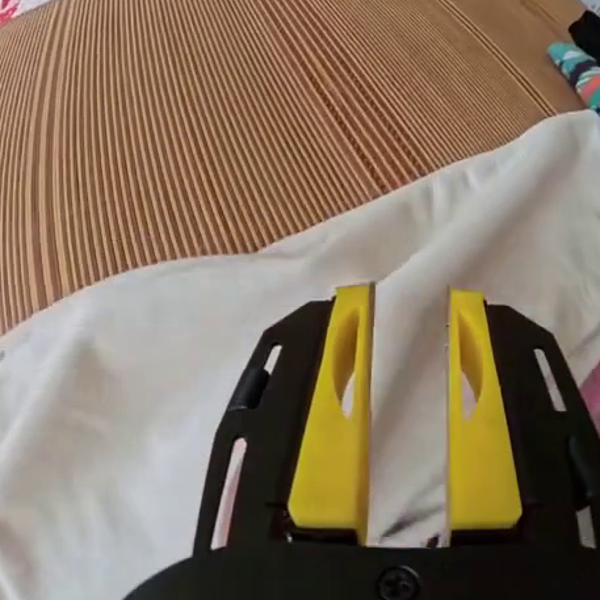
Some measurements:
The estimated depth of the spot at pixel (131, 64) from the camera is 46.7 centimeters.
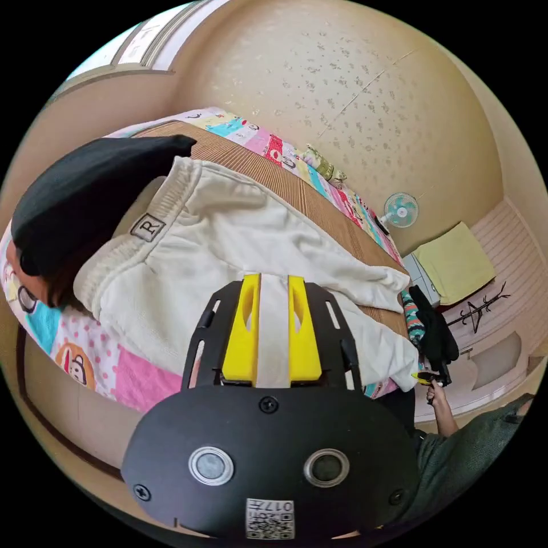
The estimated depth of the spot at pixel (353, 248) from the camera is 78.8 centimeters.
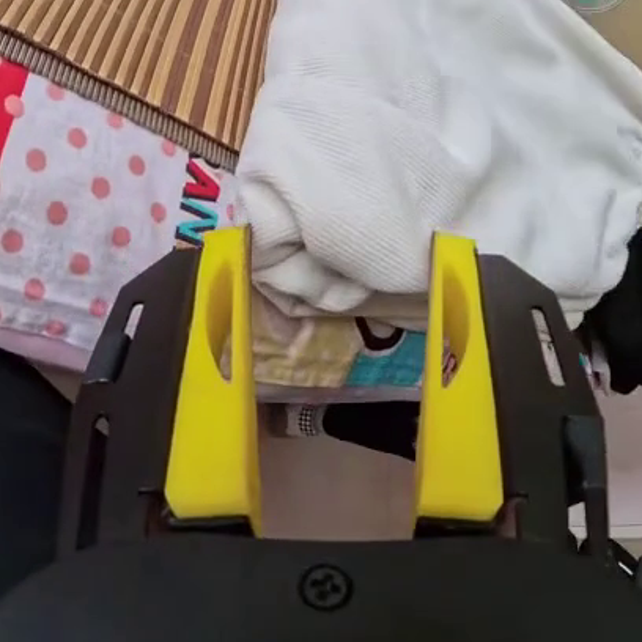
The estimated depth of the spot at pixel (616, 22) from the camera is 167.9 centimeters.
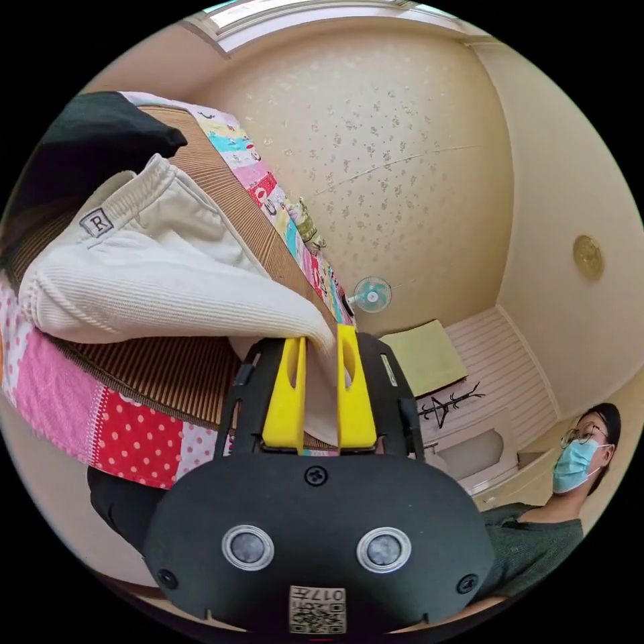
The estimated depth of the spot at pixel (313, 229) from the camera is 158.2 centimeters.
